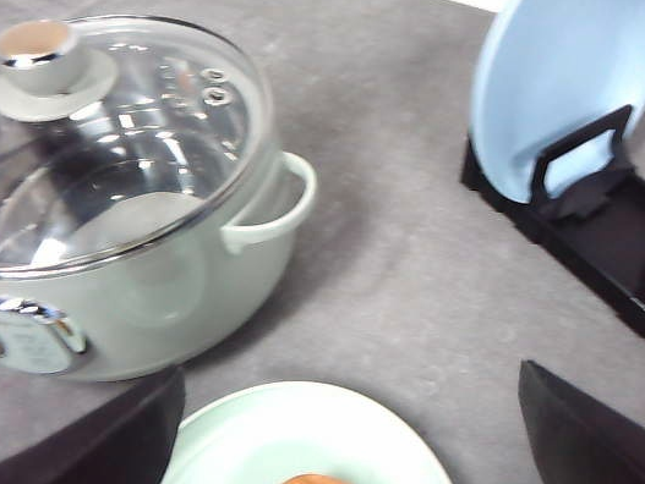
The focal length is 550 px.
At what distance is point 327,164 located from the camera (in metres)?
0.521

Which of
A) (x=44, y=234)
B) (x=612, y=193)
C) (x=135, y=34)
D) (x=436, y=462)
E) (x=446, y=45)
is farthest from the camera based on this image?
(x=446, y=45)

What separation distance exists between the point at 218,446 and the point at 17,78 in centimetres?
24.2

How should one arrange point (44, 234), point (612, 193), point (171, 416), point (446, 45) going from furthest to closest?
point (446, 45), point (612, 193), point (44, 234), point (171, 416)

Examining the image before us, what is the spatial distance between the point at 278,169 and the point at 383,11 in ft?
1.411

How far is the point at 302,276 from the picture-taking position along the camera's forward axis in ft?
1.443

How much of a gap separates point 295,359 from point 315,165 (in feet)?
0.659

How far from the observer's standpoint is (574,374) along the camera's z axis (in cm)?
37.4

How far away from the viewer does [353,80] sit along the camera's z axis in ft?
1.982

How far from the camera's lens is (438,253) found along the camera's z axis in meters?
0.447

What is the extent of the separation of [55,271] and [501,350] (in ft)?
0.944

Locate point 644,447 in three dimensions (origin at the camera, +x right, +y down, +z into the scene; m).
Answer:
(0.051, 0.032, 0.084)

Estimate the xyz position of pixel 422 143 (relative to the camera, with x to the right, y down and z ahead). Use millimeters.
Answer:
(97, -95, 532)

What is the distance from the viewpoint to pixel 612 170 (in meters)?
0.463

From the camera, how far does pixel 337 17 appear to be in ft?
2.254

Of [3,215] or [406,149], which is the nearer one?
[3,215]

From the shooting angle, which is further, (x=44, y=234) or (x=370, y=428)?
(x=44, y=234)

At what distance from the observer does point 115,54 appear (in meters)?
0.416

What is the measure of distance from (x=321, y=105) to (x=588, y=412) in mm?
512

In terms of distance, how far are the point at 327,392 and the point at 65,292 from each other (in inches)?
6.43

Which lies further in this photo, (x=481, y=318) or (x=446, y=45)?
(x=446, y=45)

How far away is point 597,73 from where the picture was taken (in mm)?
449

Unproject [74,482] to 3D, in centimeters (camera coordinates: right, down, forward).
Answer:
(-3.6, 3.5, 8.3)
